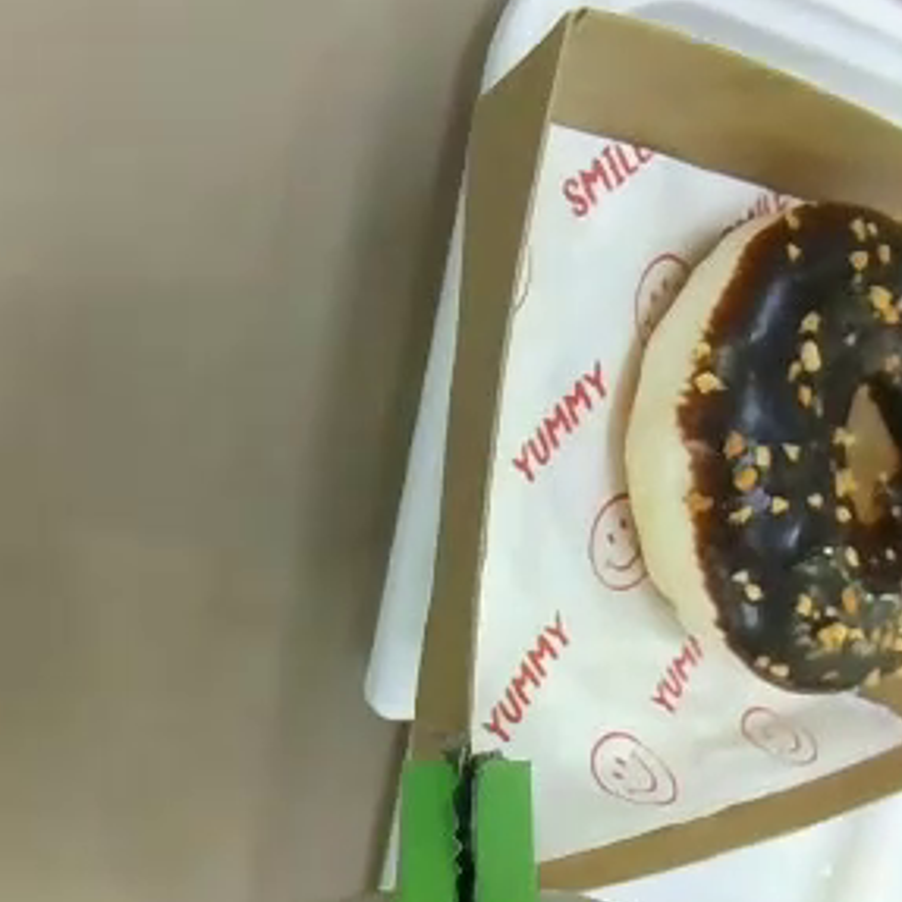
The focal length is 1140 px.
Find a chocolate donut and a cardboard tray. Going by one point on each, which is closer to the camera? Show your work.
Chocolate donut: pixel (771, 482), depth ~ 17.5 cm
Cardboard tray: pixel (504, 278), depth ~ 15.0 cm
Comparison: 15.0 < 17.5
Closer: cardboard tray
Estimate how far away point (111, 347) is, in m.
0.229
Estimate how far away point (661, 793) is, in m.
0.196
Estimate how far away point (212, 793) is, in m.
0.259
